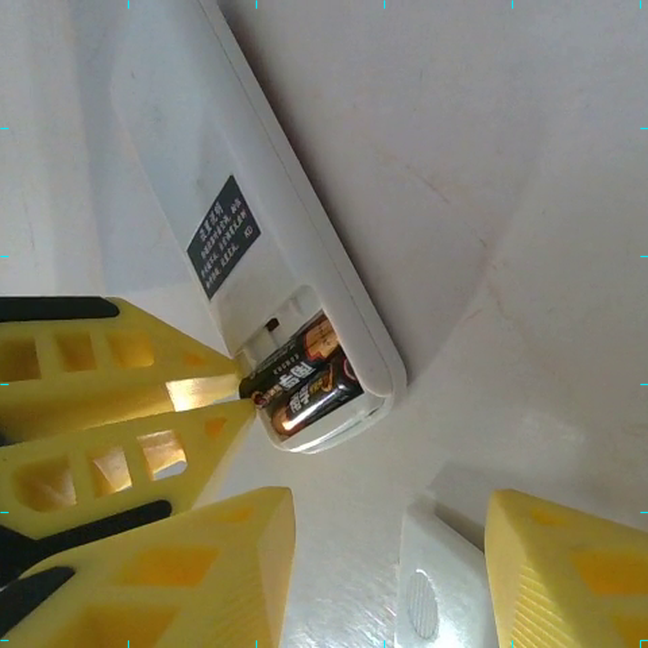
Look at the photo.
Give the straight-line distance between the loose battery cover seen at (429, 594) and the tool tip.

About 1.9 in from the loose battery cover seen at (429, 594).

